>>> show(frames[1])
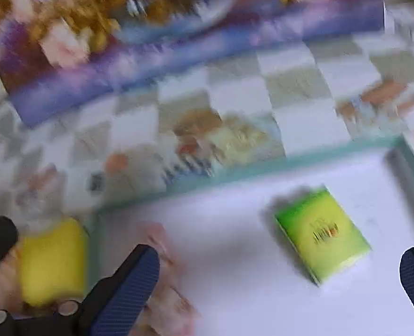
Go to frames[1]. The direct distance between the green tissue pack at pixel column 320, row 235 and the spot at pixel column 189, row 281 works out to 0.113 meters.
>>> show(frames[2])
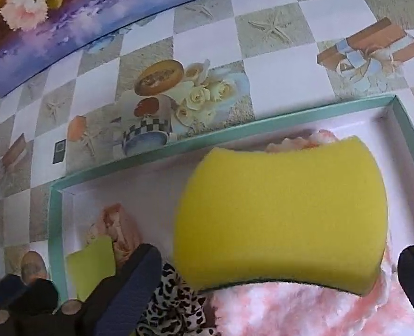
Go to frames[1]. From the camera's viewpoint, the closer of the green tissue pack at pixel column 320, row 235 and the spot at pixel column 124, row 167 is the green tissue pack at pixel column 320, row 235.
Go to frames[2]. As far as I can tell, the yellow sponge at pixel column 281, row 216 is 0.123 meters from the camera.
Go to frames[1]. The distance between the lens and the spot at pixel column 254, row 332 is 0.192 meters.
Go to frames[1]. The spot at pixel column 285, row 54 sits 0.335 meters from the camera.
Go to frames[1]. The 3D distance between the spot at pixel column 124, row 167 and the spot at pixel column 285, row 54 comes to 0.235 meters.
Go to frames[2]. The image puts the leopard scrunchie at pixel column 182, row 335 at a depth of 0.164 meters.
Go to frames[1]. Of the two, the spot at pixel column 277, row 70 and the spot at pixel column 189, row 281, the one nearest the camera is the spot at pixel column 189, row 281.
